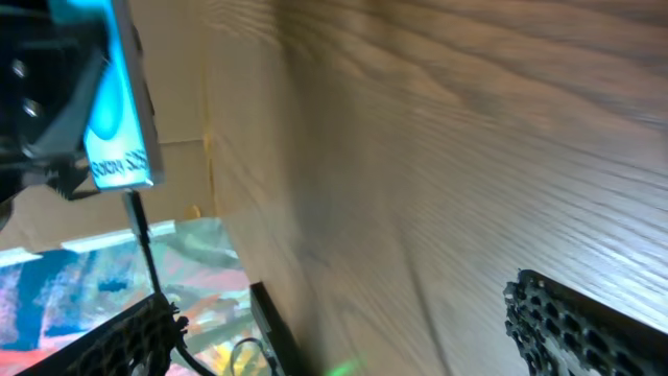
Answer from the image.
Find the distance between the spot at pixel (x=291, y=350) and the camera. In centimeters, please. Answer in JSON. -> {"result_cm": 46.5}
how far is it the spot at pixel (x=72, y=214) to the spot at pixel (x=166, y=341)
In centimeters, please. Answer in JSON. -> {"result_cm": 83.1}
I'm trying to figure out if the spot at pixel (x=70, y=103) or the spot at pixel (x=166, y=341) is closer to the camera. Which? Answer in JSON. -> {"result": "spot at pixel (x=166, y=341)"}
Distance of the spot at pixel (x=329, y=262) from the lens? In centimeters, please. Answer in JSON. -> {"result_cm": 32.8}
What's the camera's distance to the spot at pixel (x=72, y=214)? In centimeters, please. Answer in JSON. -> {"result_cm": 73.8}
